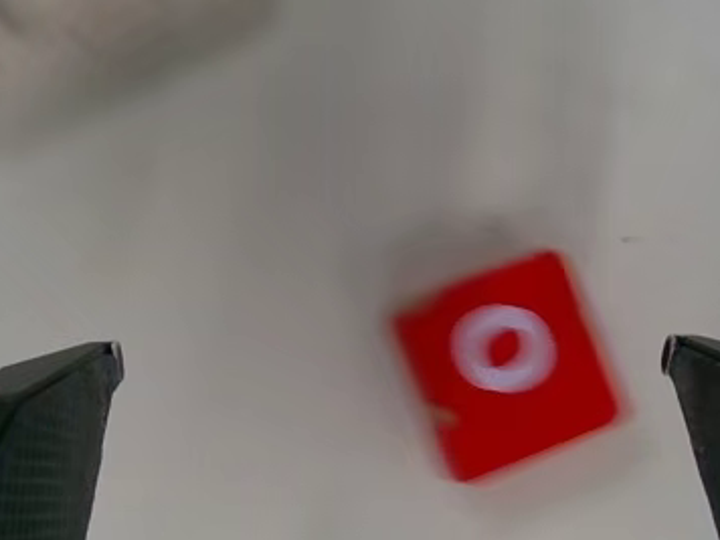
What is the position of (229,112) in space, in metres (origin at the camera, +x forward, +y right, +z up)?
(0.147, -0.024, 0.029)

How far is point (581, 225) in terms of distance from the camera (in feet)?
0.496

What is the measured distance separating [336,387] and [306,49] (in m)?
0.063

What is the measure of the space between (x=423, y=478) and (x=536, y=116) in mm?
72

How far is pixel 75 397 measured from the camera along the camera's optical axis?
0.293 ft

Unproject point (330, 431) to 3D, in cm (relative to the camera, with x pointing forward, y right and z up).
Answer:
(13.9, -0.5, -2.8)

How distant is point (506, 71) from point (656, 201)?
38 millimetres

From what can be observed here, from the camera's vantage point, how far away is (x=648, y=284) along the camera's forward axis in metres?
0.150

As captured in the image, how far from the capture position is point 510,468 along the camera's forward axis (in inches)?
5.13

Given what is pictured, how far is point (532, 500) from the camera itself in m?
0.139

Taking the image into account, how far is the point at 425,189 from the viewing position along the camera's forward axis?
0.493 feet

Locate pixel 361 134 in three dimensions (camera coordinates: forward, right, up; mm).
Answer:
(151, 0, 25)

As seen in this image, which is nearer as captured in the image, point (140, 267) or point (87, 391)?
point (87, 391)

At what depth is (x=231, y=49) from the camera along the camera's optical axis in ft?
0.486

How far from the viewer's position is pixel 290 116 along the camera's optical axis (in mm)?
149

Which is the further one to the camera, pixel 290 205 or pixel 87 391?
pixel 290 205

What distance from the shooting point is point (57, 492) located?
0.269 ft

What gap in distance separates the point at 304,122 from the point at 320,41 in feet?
0.052

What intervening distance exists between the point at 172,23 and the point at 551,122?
73 millimetres

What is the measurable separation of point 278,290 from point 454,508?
50 millimetres

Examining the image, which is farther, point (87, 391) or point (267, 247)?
point (267, 247)
